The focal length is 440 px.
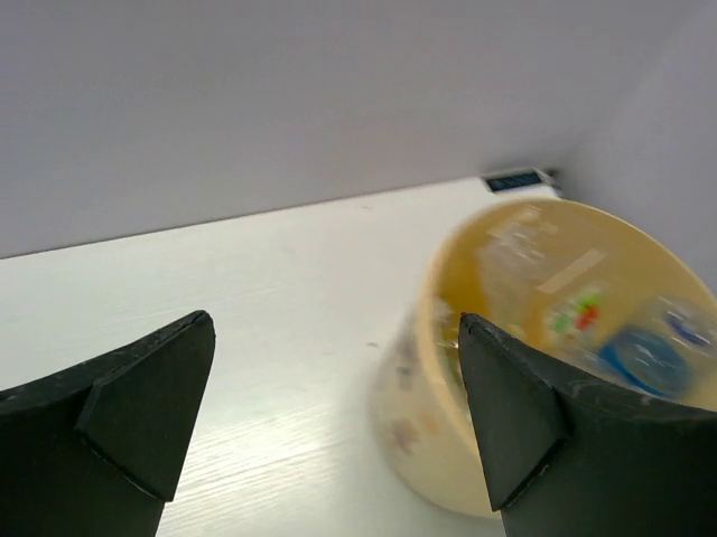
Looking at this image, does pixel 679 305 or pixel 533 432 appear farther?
pixel 679 305

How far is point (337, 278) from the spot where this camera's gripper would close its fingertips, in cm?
41.7

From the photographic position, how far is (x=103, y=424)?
0.09 m

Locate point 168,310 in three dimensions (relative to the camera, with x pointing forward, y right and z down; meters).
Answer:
(0.506, -0.210, 0.044)

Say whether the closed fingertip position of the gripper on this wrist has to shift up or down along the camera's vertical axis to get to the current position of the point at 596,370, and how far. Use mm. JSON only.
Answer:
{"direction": "down", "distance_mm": 61}

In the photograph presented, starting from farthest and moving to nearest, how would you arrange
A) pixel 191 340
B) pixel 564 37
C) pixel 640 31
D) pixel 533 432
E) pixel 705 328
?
1. pixel 640 31
2. pixel 564 37
3. pixel 705 328
4. pixel 191 340
5. pixel 533 432

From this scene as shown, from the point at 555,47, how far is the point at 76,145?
532 mm

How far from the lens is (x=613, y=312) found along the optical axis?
360 mm

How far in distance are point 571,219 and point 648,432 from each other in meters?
0.35

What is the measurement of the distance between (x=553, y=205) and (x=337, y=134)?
0.27 metres

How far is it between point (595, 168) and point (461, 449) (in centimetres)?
60.9

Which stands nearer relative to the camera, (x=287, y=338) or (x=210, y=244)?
(x=287, y=338)

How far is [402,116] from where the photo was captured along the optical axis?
0.53m

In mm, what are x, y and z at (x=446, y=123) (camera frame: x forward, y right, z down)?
(565, 124, -193)

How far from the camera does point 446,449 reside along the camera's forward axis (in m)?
0.29

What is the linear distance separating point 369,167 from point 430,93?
12.4 centimetres

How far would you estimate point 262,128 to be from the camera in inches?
18.58

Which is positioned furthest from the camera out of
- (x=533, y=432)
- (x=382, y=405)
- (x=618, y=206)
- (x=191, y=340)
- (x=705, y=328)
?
(x=618, y=206)

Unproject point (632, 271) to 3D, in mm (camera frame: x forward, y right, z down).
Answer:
(364, 236, -1)

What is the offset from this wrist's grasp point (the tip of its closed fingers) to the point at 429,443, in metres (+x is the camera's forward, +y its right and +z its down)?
(0.168, 0.063, 0.107)

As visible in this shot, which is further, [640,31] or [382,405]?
[640,31]

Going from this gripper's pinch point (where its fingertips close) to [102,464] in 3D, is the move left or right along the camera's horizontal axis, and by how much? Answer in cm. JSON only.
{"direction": "left", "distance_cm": 4.3}

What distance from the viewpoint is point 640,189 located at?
0.64m

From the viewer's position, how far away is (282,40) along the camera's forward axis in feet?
1.29

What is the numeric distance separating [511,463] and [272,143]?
457 mm

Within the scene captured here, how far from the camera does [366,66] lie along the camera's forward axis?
44.9 cm

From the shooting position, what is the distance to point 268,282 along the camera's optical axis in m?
0.55
